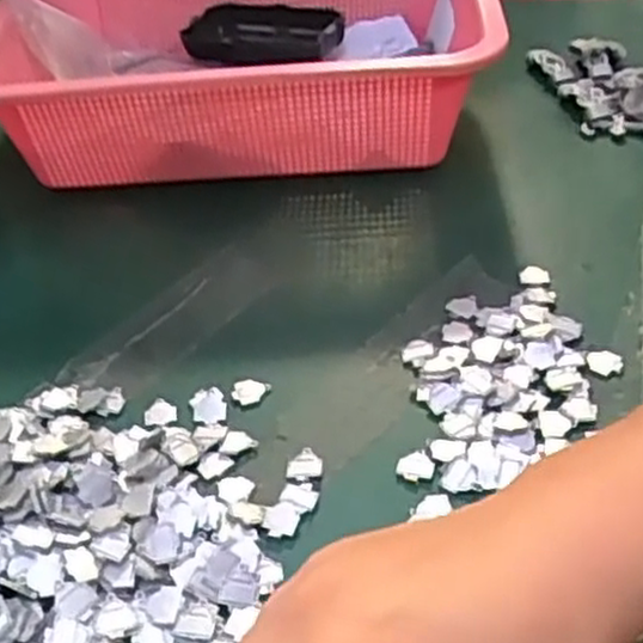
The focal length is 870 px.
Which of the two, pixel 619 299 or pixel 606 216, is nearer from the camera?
pixel 619 299

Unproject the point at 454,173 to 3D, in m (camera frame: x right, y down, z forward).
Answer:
(0.077, -0.085, 0.509)

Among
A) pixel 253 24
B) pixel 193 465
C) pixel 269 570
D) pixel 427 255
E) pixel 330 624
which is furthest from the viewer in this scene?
pixel 253 24

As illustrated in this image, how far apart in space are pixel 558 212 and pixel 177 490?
10.45 inches

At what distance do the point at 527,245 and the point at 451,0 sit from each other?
7.00 inches

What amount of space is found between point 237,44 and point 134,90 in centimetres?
16.9

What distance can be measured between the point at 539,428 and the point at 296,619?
0.173 meters

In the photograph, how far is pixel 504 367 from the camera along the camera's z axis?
379mm

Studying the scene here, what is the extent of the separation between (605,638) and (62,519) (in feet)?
0.642

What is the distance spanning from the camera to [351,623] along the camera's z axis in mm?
203

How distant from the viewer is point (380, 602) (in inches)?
8.12

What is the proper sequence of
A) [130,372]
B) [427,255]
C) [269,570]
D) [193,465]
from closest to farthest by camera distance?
[269,570] < [193,465] < [130,372] < [427,255]

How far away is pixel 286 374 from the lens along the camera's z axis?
0.388m

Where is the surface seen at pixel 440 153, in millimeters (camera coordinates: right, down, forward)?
(67, -95, 500)

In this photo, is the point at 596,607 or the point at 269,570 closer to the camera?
the point at 596,607

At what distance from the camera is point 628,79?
1.849 feet

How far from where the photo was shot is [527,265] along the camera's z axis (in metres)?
0.436

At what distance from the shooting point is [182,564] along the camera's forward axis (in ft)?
1.004

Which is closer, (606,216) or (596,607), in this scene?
(596,607)

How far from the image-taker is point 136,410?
37.8 cm

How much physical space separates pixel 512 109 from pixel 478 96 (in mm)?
23

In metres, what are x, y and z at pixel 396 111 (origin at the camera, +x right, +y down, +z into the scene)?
(0.039, -0.110, 0.460)

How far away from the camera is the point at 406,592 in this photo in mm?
207
